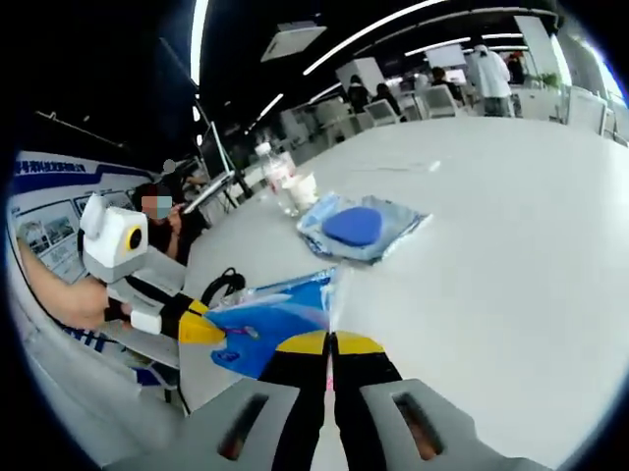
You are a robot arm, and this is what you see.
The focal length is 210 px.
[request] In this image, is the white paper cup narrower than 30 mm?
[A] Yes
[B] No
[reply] B
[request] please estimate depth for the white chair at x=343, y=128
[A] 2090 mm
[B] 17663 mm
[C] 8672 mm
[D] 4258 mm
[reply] D
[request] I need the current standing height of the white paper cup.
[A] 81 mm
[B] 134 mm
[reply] A
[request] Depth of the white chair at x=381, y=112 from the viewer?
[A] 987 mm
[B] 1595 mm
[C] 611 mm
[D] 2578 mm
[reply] D
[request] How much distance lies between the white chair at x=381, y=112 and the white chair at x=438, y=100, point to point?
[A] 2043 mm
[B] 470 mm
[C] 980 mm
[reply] C
